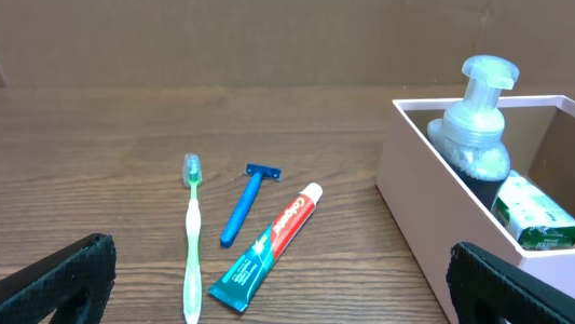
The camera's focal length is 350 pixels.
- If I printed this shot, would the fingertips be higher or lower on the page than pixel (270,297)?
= Higher.
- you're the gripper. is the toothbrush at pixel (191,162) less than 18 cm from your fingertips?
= No.
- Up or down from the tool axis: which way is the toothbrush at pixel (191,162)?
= down
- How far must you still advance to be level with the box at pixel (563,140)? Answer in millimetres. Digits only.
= 245
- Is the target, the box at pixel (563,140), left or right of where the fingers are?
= right
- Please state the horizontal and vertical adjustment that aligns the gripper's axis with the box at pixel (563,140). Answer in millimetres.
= right by 291, then down by 93
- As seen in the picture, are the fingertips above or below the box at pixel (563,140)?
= Below.
